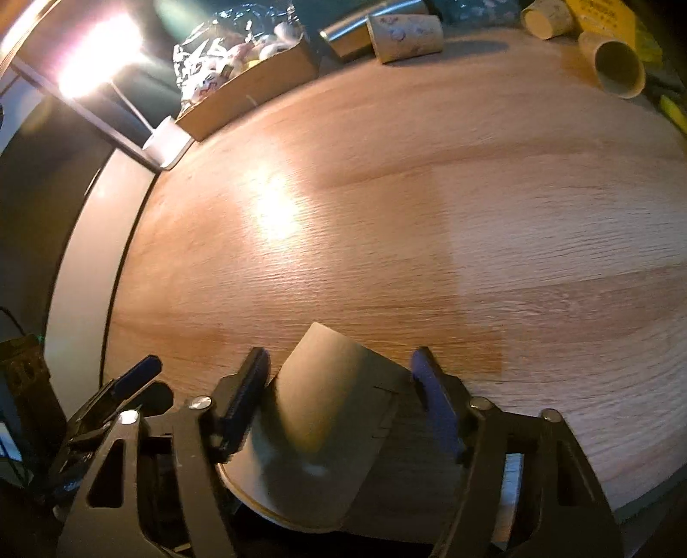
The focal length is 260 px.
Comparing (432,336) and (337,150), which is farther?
(337,150)

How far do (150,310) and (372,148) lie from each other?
312 millimetres

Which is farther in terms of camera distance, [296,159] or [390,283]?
[296,159]

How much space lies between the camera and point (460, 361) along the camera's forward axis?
0.124 metres

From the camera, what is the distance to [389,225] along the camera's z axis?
16.9cm

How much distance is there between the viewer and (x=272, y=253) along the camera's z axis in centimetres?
20.5

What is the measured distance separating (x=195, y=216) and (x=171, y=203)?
0.363 feet

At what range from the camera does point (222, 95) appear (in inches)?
11.86

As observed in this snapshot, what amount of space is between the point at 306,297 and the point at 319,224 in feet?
0.184

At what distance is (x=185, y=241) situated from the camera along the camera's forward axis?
0.276 metres

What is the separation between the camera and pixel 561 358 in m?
0.098

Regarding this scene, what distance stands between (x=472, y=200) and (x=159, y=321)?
32.6cm

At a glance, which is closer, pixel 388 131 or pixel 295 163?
pixel 388 131

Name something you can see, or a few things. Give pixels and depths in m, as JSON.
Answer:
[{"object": "cup", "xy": [331, 412], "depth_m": 0.089}]

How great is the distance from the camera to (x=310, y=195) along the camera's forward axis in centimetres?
20.8

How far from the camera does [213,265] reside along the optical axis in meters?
0.234

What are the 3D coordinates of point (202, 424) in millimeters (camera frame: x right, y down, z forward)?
(-42, 44, 64)

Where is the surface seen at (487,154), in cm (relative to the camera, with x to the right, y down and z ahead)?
(10.5, -9.1, 15.3)
